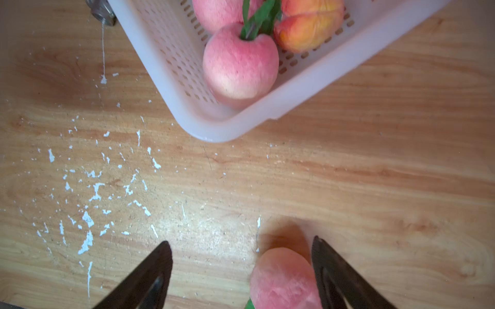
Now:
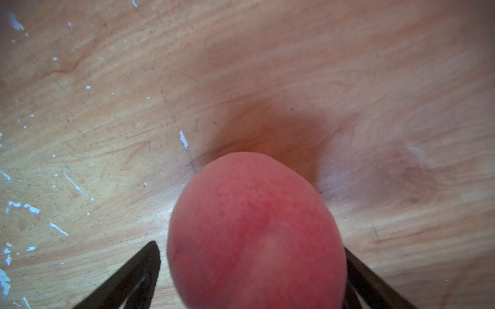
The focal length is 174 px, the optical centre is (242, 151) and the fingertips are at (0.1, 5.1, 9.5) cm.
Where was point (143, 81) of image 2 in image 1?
[253, 186]
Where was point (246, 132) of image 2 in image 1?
[291, 235]
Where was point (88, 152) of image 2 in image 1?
[203, 201]
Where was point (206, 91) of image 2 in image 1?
[281, 207]
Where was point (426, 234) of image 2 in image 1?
out of view
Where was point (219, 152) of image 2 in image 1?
[274, 237]
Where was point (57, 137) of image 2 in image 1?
[191, 185]
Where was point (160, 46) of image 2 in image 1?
[269, 177]
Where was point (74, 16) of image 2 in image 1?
[237, 145]
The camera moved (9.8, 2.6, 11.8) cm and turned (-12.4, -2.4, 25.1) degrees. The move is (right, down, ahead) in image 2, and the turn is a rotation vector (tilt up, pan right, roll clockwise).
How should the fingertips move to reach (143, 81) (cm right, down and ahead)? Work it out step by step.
Same point in image 1: (253, 186)
Lens distortion: small
Corrected for the turn = (253, 186) rotated by (12.4, 2.4, -25.1) degrees = (266, 140)
Disparity in x = 266 - 143 = 123 px
Pixels from centre = 266 - 242 = 24 px
Depth = (focal length * move right - pixels from centre * move ahead) / disparity = (174 * 9.8 - 24 * 11.8) / 123 = (1705.2 - 283.2) / 123 = 1422 / 123 = 11.6 cm
Right of the camera: about -6.7 cm
Down from the camera: about -4.4 cm
Offset = (right, down, depth) - fingertips = (-6.7, -4.4, 11.6) - (0.1, 5.1, 9.5) = (-6.8, -9.5, 2.1) cm
Between the fingers? no
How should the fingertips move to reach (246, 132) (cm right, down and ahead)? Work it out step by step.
Same point in image 1: (291, 235)
Lens distortion: small
Corrected for the turn = (291, 235) rotated by (12.4, 2.4, -25.1) degrees = (317, 166)
Disparity in x = 317 - 246 = 71 px
Pixels from centre = 317 - 242 = 75 px
Depth = (focal length * move right - pixels from centre * move ahead) / disparity = (174 * 9.8 - 75 * 11.8) / 71 = (1705.2 - 885) / 71 = 820.2 / 71 = 11.6 cm
Right of the camera = (x - centre x) * depth / focal length = (246 - 242) * 11.6 / 174 = 0.3 cm
Down from the camera = (y - centre y) * depth / focal length = (132 - 151) * 11.6 / 174 = -1.3 cm
Offset = (right, down, depth) - fingertips = (0.3, -1.3, 11.6) - (0.1, 5.1, 9.5) = (0.2, -6.4, 2.1) cm
Between the fingers? no
